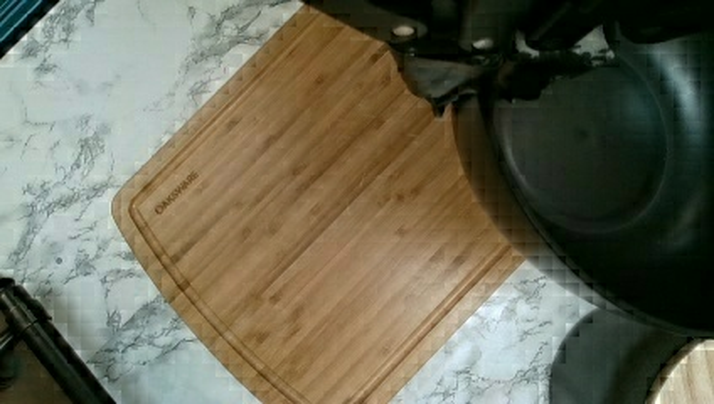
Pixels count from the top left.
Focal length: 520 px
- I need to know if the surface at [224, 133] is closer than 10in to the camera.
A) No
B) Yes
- A
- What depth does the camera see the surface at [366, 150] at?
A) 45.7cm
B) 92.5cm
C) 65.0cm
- A
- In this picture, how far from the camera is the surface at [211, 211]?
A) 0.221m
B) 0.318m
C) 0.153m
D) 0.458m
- D
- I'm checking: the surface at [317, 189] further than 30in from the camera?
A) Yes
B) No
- B
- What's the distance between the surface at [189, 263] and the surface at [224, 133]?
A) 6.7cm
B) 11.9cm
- B
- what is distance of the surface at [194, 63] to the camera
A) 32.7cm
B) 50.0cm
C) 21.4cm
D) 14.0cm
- B
